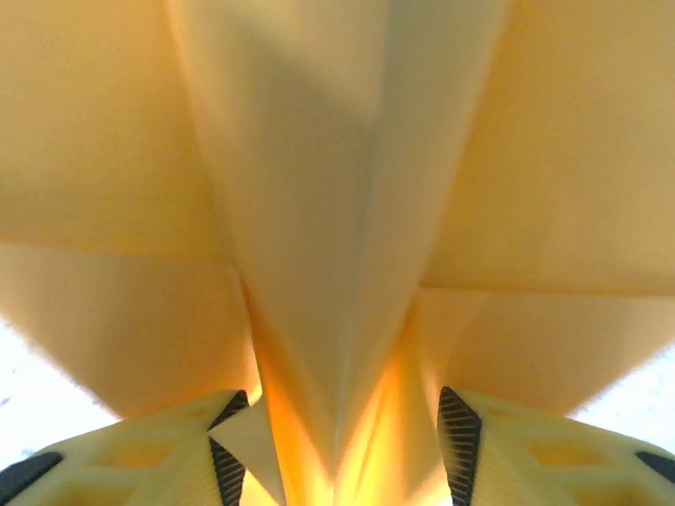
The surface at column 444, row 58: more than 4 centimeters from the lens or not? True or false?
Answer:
true
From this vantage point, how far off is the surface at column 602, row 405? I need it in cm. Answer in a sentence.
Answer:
The distance from the camera to the surface at column 602, row 405 is 11.1 centimeters.
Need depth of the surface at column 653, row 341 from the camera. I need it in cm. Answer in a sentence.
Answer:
In camera coordinates, the surface at column 653, row 341 has a depth of 10.5 centimeters.
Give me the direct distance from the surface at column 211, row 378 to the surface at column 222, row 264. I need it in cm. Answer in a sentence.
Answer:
The estimated distance from the surface at column 222, row 264 to the surface at column 211, row 378 is 2.9 centimeters.
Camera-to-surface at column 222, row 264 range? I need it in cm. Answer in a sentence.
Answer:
Measured from the camera, the surface at column 222, row 264 is 9.4 centimeters away.
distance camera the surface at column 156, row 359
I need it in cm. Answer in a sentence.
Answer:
The depth of the surface at column 156, row 359 is 9.8 centimeters.
